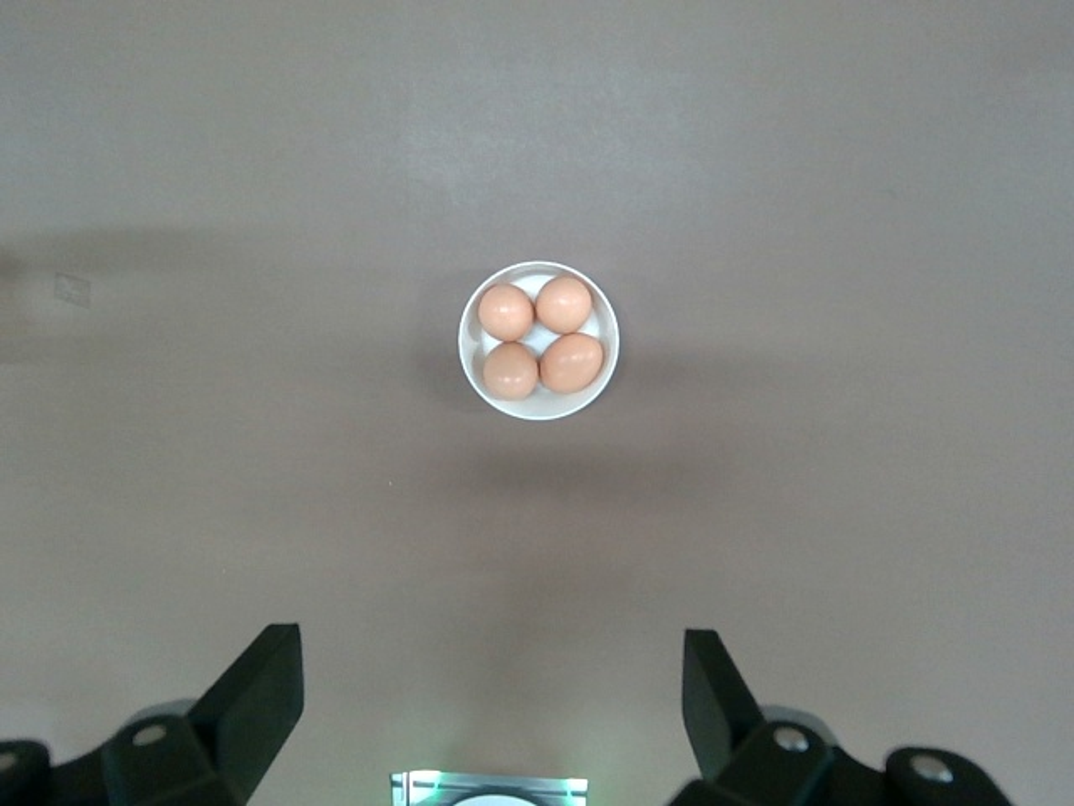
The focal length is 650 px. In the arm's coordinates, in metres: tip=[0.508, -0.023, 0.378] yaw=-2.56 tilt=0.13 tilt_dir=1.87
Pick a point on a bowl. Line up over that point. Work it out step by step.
Bowl: pixel (541, 341)
Spot straight below the gripper: (538, 378)
Offset right in the picture ≈ 0.001 m
Offset up in the picture ≈ 0.026 m
Picture right, in the arm's axes = (cos(yaw), sin(yaw)) = (cos(-2.56), sin(-2.56)) = (-0.836, -0.549)
Picture up, in the arm's axes = (-sin(yaw), cos(yaw)) = (0.549, -0.836)
Move = offset right × picture right + offset up × picture up = 0.001 × (-0.836, -0.549) + 0.026 × (0.549, -0.836) = (0.013, -0.022) m
Target = tip + move = (0.508, -0.023) + (0.013, -0.022) = (0.521, -0.045) m
Distance to move = √(0.013² + (-0.022)²) = 0.026 m
Lined up to begin with (within 0.02 m)? 0.026 ≥ 0.02, so no
